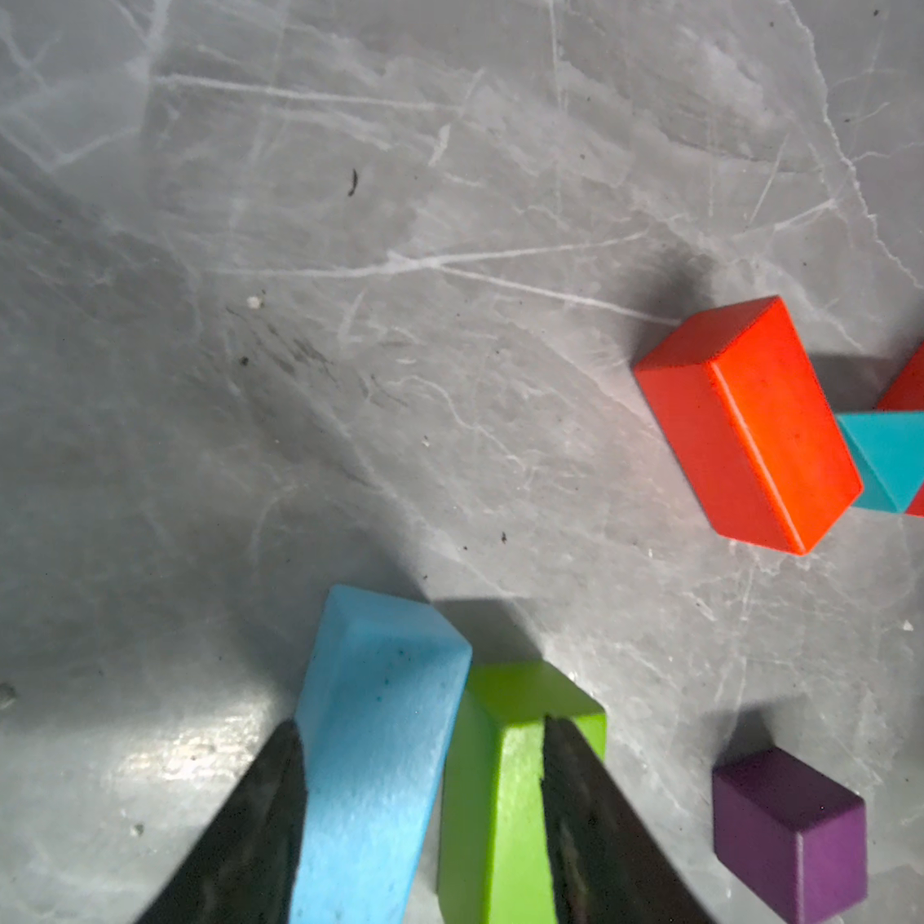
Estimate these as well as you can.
To face the light blue block near (897, 443) head-on, the arm should shift in its camera frame up.
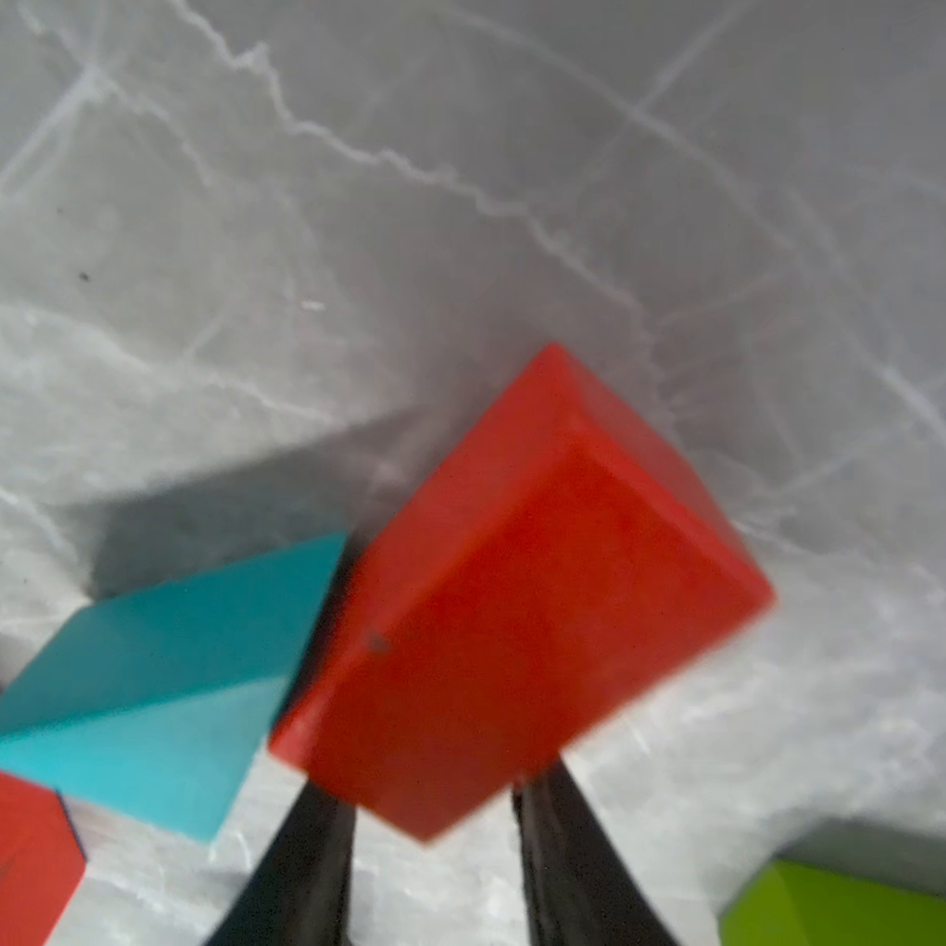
To face the red rectangular wooden block near (560, 569) head-on, the arm should shift in its camera frame up.
